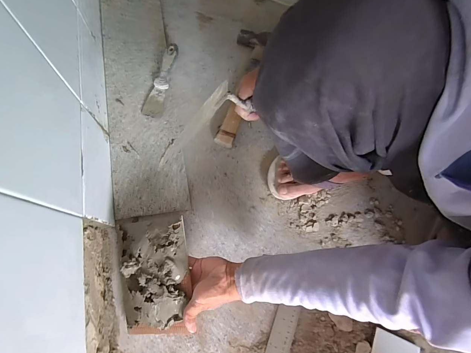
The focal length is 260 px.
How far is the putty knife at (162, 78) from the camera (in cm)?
58.1
